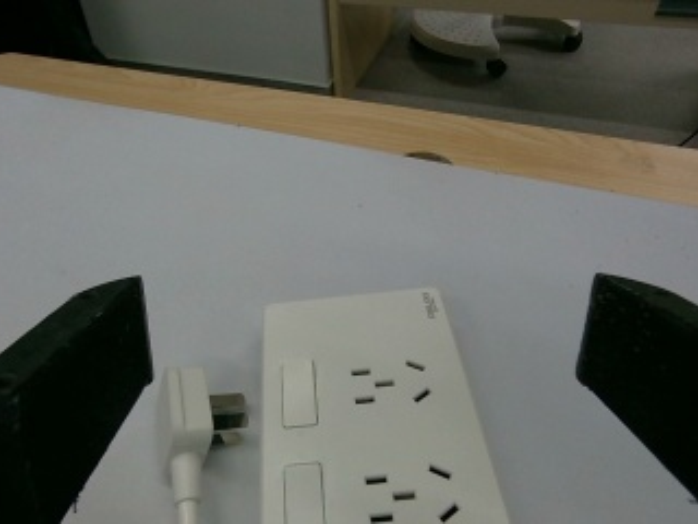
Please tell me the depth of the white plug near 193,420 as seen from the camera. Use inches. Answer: Depth: 7.0 in.
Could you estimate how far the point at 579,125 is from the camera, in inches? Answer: Maybe 57.9 in.
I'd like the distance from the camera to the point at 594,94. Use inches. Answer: Maybe 62.5 in.
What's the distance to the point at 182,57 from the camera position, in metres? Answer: 1.552 m or so.
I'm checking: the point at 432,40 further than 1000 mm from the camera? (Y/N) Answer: Y
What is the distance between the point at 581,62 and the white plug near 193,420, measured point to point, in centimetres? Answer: 195.0 cm or so.
